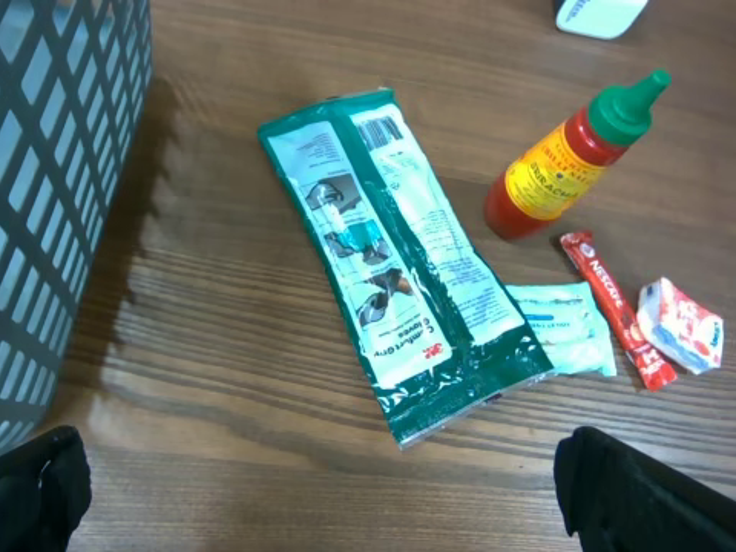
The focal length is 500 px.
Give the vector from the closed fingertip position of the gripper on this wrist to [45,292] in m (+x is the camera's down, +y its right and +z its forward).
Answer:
(-0.025, -0.170, 0.166)

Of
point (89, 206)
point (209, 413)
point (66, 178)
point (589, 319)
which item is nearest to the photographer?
point (66, 178)

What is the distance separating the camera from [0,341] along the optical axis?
22.1 cm

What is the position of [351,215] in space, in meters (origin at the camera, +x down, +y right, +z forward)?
(-0.050, -0.014, 0.416)

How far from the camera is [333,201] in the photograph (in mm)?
418

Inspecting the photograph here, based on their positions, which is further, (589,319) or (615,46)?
(615,46)

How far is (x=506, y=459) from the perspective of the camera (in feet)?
1.286

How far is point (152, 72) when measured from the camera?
1.315 feet

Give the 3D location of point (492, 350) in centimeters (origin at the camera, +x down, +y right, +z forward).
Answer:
(5.5, 9.2, 37.9)

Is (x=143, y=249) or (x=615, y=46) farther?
(x=615, y=46)

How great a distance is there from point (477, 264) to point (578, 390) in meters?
0.136

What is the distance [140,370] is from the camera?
348mm

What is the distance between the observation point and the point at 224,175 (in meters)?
0.419

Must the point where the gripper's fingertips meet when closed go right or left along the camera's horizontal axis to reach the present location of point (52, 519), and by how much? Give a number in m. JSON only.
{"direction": "left", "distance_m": 0.046}

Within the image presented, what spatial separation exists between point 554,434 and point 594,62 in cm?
42.4

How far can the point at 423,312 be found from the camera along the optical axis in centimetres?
38.7

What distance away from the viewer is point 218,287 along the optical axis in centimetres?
38.4

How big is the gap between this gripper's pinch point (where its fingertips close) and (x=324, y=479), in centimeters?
28.3

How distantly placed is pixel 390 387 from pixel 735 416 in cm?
32.0

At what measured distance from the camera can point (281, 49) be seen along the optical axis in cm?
48.3

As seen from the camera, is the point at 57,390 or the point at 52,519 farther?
the point at 57,390

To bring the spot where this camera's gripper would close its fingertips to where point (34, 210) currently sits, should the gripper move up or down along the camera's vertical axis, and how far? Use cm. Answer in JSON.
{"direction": "up", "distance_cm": 6.5}

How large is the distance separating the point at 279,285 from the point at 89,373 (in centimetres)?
15.2

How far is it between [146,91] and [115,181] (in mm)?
87

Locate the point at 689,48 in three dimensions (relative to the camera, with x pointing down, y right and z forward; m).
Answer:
(-0.278, 0.390, 0.633)

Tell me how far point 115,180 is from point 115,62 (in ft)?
0.303

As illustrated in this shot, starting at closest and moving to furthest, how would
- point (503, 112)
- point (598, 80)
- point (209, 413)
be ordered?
point (209, 413) → point (503, 112) → point (598, 80)
